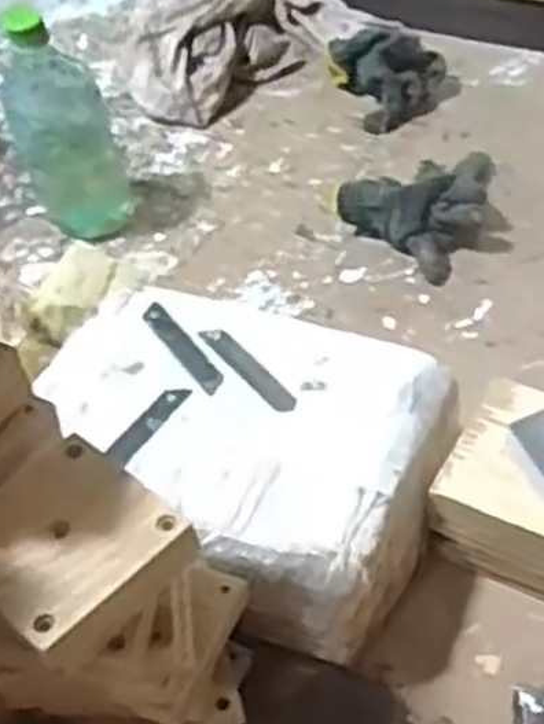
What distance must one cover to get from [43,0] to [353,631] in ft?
2.985

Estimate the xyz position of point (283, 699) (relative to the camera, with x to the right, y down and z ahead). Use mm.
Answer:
(7, 209, 631)

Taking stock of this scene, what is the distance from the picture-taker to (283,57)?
110.5cm

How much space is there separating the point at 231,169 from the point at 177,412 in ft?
1.306

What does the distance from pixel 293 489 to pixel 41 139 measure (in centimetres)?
42.4

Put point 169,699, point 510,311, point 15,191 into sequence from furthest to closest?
point 15,191, point 510,311, point 169,699

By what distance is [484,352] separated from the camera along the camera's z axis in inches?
32.19

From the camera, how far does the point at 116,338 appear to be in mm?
725

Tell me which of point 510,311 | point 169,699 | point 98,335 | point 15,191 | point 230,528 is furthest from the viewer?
point 15,191

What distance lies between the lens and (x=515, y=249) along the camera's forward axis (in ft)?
2.898

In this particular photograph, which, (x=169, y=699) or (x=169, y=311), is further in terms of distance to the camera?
(x=169, y=311)

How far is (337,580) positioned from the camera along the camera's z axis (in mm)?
577

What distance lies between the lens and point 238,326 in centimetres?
72.9

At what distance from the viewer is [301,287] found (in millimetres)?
892

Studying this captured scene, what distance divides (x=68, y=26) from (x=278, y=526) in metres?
0.796

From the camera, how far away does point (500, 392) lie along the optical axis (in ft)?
2.240

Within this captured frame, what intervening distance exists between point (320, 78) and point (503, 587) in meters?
0.608

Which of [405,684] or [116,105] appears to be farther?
[116,105]

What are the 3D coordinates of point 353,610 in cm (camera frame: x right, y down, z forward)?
(4.7, 14.4, 59.1)

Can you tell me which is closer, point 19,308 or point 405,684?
point 405,684

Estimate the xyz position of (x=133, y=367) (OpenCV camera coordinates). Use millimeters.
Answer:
(-92, 4, 702)

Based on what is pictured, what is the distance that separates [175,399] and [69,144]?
0.314m

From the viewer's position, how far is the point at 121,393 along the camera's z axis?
689 millimetres
